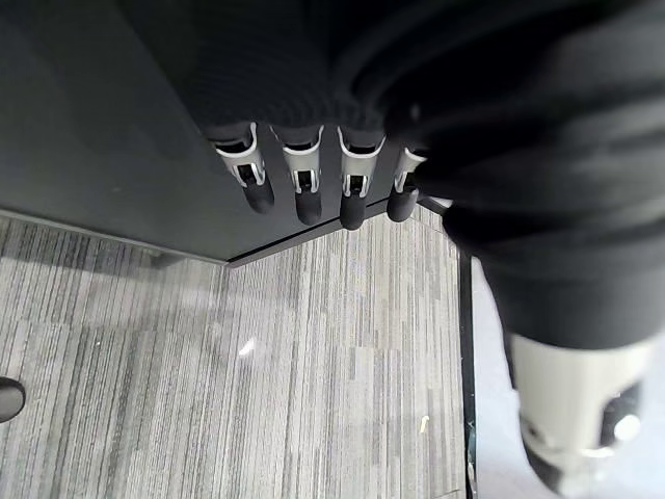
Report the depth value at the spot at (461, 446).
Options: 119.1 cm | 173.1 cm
119.1 cm

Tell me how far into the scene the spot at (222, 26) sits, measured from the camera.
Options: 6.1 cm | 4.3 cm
6.1 cm

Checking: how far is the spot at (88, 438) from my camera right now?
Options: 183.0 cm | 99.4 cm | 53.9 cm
53.9 cm

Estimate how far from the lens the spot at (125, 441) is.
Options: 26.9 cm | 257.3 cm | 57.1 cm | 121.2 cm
57.1 cm

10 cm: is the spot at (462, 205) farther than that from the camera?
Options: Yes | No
No

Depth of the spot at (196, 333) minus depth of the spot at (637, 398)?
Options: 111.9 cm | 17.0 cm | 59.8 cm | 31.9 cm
59.8 cm

